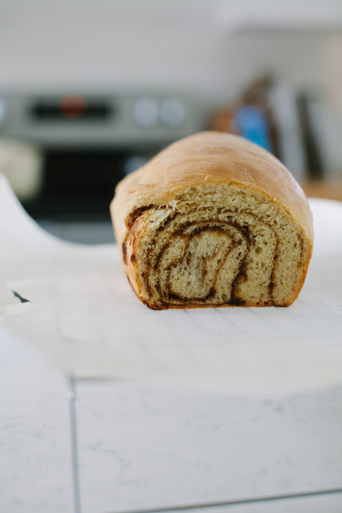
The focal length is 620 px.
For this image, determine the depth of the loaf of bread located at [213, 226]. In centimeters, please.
37.9 centimeters from the camera.

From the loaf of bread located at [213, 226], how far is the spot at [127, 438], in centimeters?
Around 13.6 centimeters, point to point.

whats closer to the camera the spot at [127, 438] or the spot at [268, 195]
The spot at [127, 438] sits closer.

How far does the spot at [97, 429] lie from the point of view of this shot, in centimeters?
Depth: 31.6 centimeters.

